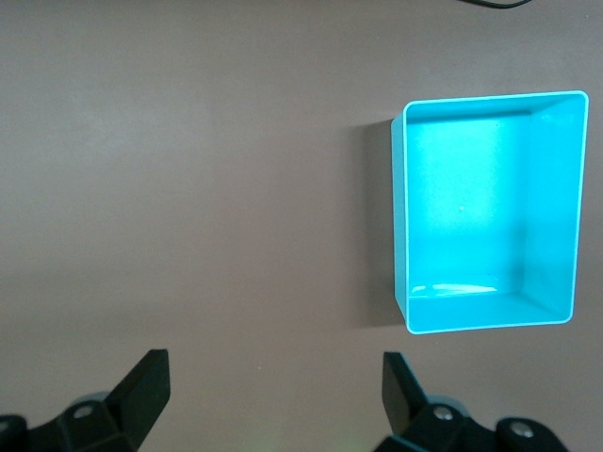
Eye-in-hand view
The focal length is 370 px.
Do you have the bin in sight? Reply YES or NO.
YES
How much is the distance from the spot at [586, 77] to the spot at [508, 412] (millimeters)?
586
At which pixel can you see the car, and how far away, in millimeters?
no car in this image
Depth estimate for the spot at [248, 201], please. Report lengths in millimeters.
588
